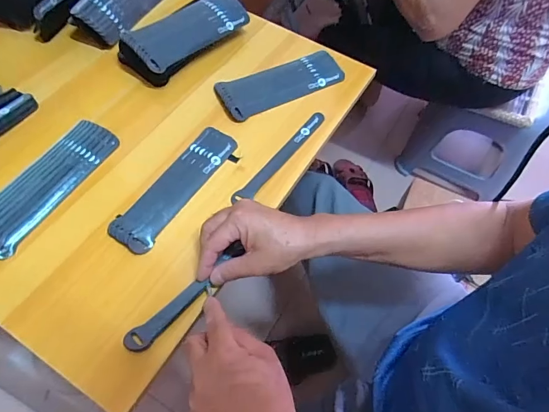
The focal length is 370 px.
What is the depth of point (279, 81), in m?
0.58
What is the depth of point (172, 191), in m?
0.48
